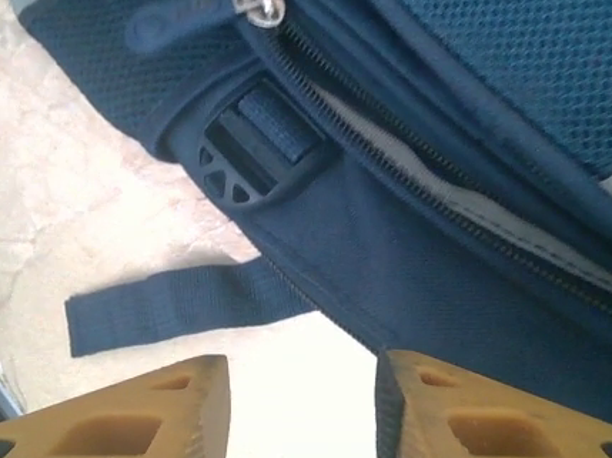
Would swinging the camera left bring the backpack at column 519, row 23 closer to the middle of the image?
No
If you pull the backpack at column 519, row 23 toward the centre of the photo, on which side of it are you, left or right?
Left
